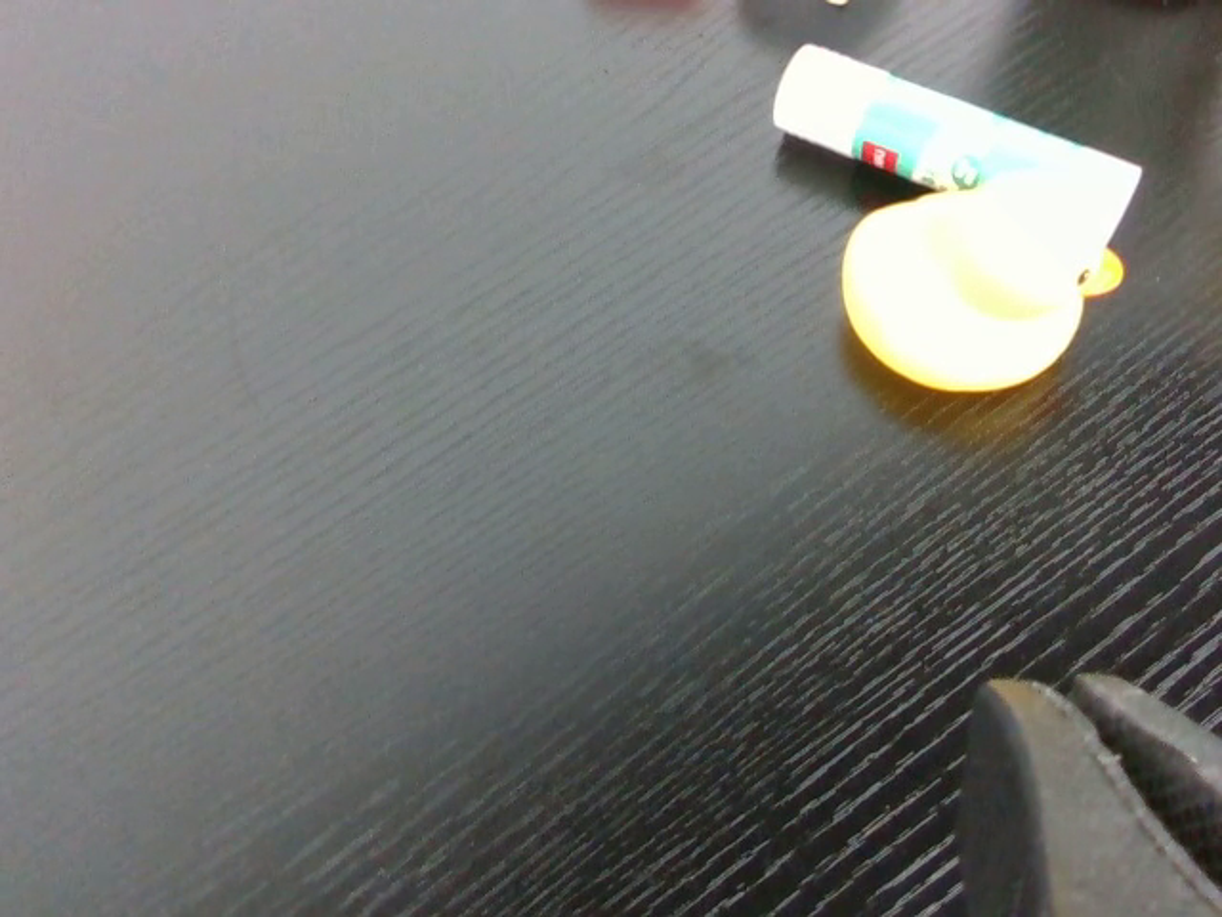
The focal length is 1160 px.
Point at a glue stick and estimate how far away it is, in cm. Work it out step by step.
Location: (837, 104)
Endpoints: (788, 68), (1120, 223)
Span in pixels = √((1120 − 788)² + (223 − 68)²) = 366 px
Real span ≈ 8.0 cm
Depth = focal length × real span / span in pixels = 1160 × 8.0 / 366 = 25.4 cm
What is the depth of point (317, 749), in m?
0.228
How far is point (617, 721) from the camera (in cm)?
22.2
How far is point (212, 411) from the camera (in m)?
0.269
